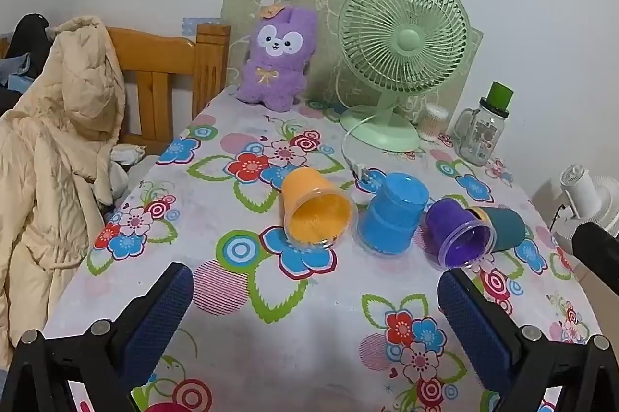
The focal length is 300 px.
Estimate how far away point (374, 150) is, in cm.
53.0
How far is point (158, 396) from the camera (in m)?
0.15
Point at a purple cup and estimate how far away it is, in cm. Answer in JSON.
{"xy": [457, 232], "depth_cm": 29.1}
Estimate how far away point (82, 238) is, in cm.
30.9
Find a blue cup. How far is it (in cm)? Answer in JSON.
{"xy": [391, 216], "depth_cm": 29.7}
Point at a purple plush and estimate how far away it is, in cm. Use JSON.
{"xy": [274, 60], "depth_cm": 52.8}
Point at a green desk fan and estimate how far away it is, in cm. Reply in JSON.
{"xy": [399, 57], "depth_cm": 40.9}
